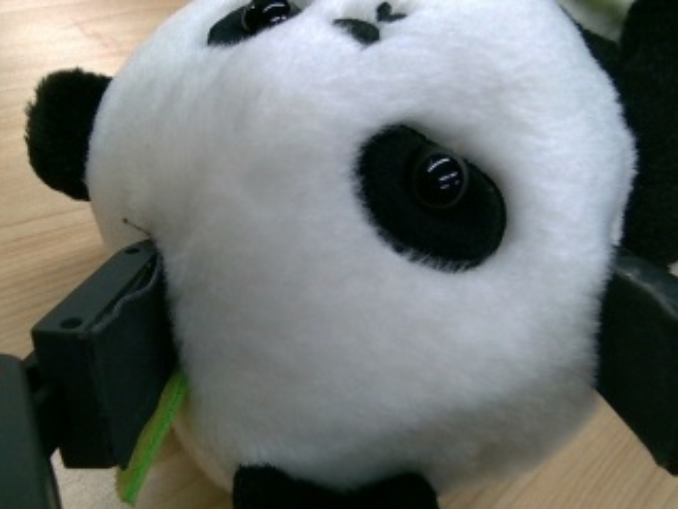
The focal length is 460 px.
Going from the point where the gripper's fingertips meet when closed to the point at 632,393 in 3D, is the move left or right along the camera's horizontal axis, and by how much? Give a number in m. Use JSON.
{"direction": "right", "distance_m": 0.041}

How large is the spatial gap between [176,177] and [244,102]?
0.018 metres

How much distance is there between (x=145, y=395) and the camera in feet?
0.255

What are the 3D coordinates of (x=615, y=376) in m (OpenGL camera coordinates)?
(0.045, -0.020, -0.076)

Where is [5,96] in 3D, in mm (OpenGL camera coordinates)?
(-141, 67, -187)

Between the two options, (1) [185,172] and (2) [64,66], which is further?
(2) [64,66]

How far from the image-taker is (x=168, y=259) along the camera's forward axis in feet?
0.282

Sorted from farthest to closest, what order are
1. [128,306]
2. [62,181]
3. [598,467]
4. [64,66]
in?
[64,66] → [598,467] → [62,181] → [128,306]

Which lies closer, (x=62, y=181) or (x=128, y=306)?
(x=128, y=306)

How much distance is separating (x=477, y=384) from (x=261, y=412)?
0.035 meters

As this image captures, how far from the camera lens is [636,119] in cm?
8.2

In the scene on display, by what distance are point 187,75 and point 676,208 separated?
0.093 m

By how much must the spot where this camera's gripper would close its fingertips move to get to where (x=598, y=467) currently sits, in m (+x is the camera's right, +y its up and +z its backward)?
(0.080, -0.062, -0.039)

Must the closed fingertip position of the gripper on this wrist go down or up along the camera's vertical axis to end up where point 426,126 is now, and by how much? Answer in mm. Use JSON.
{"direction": "up", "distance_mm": 27}

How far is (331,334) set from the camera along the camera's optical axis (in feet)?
0.238

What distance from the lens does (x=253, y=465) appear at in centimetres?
7.7

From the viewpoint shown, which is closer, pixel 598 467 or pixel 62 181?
pixel 62 181

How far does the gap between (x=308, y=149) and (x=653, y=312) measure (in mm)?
58

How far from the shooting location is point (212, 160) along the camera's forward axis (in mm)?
84

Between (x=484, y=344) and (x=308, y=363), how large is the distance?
27 mm

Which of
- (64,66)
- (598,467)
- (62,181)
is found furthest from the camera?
(64,66)

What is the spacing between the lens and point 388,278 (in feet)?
0.242

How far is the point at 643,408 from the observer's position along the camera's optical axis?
71 mm

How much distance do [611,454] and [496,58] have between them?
146 millimetres

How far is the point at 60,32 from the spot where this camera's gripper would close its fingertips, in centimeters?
21.4

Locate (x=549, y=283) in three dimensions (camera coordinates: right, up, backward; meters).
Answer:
(0.033, -0.005, -0.074)

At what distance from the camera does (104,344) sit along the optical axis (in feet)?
0.209
